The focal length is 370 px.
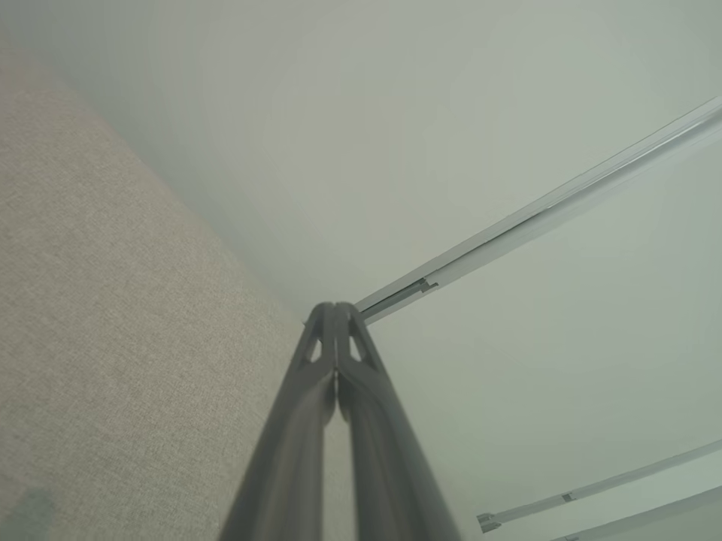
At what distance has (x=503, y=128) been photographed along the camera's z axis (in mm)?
632

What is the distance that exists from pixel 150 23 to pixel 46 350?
1.718 feet

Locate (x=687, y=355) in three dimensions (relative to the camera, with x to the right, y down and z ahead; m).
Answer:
(0.827, 0.215, 0.933)

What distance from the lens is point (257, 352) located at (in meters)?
0.333

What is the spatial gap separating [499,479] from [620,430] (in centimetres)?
38.8

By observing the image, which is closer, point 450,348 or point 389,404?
point 389,404

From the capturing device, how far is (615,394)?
3.266ft

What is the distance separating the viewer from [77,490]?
0.508 ft

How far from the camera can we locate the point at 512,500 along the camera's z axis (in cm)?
124.1

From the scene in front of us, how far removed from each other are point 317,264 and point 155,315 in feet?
1.584

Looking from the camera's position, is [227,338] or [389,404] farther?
[227,338]

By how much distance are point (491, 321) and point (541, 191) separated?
304mm

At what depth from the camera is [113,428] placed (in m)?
0.184

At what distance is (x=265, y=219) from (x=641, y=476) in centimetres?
140.4

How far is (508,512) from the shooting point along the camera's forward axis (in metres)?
1.268

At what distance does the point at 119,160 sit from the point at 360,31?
1.289 feet

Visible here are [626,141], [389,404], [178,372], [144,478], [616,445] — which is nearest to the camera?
[389,404]

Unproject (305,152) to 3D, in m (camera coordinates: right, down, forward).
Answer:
(-0.092, -0.196, 0.617)

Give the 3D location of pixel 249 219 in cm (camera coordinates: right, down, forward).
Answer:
(-20.4, -9.2, 66.6)

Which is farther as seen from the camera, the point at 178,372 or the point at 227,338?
the point at 227,338

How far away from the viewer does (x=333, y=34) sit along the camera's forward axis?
0.536 meters

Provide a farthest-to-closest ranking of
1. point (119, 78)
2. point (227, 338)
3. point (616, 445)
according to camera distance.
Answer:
point (616, 445) > point (119, 78) > point (227, 338)

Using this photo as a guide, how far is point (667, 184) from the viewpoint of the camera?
704 mm
